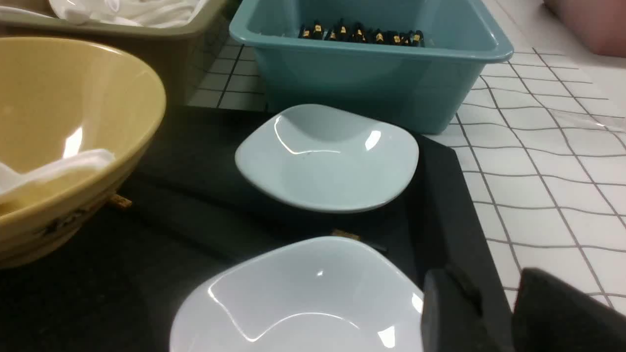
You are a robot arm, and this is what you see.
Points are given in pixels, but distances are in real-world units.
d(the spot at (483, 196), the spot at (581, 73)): 31.6 centimetres
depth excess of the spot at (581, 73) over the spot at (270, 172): 21.3 centimetres
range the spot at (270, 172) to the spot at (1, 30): 26.8 centimetres
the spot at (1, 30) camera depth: 38.9 centimetres
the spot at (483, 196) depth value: 35.5 centimetres
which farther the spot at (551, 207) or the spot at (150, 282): the spot at (551, 207)
